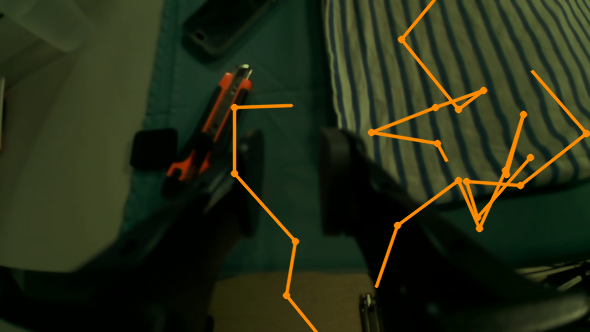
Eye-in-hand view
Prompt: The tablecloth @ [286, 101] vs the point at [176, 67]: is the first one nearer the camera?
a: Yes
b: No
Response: a

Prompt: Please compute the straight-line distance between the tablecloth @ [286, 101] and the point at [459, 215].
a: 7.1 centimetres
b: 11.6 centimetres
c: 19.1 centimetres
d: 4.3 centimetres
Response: c

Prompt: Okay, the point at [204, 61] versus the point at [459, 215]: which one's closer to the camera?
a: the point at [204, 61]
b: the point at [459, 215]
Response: b

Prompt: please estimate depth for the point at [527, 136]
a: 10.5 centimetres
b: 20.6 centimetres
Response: b

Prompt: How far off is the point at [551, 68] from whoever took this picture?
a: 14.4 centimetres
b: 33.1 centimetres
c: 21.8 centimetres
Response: c

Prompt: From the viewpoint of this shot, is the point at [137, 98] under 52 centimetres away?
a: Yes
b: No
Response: a

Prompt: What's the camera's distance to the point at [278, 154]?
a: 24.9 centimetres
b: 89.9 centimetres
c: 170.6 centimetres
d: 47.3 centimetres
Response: a

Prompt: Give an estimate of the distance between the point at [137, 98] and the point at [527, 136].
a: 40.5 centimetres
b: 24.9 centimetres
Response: a

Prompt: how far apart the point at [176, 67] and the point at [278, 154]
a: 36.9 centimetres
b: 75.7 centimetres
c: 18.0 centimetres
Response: c

